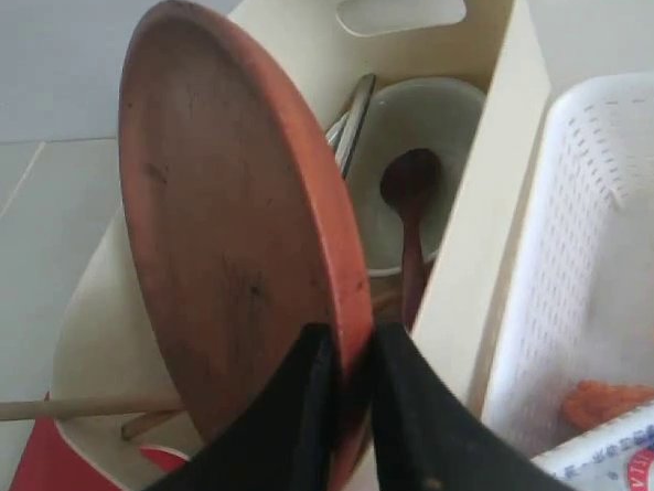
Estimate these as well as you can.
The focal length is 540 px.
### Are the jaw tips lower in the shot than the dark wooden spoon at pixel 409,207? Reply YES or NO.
YES

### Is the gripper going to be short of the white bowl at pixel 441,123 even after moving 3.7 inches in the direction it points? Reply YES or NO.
YES

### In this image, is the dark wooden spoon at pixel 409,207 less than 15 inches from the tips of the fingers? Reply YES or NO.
YES

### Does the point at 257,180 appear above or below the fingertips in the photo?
Above

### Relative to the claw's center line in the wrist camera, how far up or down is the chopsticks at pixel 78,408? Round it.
Down by 3 inches

